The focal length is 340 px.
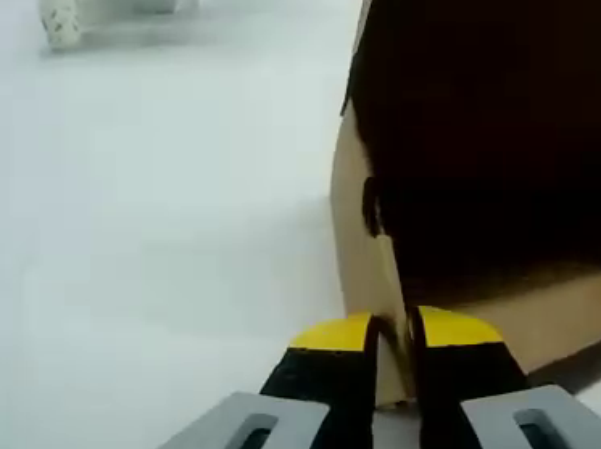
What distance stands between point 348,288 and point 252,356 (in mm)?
68

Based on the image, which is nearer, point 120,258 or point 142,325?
point 142,325

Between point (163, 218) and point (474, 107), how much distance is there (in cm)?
21.6

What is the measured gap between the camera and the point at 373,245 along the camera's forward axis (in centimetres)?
12.8

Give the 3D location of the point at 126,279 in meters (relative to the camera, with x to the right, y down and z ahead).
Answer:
(-0.115, 0.039, 0.201)

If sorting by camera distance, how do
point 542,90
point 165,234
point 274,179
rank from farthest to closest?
point 274,179, point 165,234, point 542,90

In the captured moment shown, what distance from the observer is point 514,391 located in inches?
2.40

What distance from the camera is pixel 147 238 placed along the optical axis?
0.217 m

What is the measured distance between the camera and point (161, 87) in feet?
0.998

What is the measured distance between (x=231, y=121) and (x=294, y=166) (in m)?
0.075

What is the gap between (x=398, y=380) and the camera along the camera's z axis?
0.347 feet

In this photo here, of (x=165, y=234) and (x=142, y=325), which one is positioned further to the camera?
(x=165, y=234)

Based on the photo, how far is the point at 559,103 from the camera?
166 mm

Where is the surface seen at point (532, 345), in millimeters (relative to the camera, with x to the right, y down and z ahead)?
(141, 87, 175)

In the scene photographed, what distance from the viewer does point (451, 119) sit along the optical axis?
18.2 centimetres

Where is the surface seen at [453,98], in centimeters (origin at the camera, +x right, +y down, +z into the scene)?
(8.6, -7.1, 17.1)

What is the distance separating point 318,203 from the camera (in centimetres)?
24.0

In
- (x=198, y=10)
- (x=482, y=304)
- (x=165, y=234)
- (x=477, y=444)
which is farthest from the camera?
(x=198, y=10)

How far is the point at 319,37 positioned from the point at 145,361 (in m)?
0.383

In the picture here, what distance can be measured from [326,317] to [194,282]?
0.082 meters

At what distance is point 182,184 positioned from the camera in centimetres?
24.3

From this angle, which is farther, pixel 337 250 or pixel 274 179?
pixel 274 179

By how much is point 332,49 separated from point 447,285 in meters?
0.298
